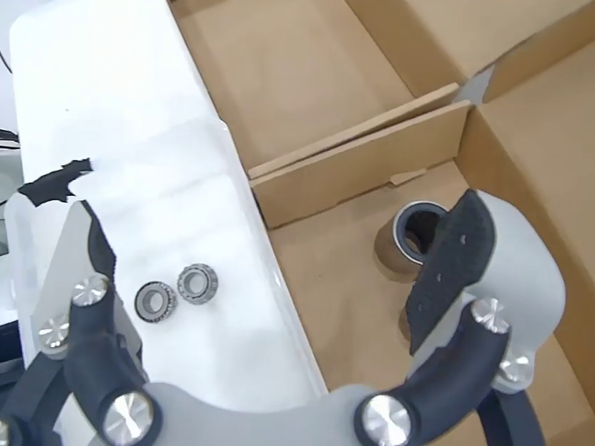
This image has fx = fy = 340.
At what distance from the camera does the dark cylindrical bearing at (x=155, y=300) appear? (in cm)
33.3 cm
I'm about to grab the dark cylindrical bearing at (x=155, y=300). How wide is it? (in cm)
3.9 cm
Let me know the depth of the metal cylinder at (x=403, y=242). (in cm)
25.5 cm
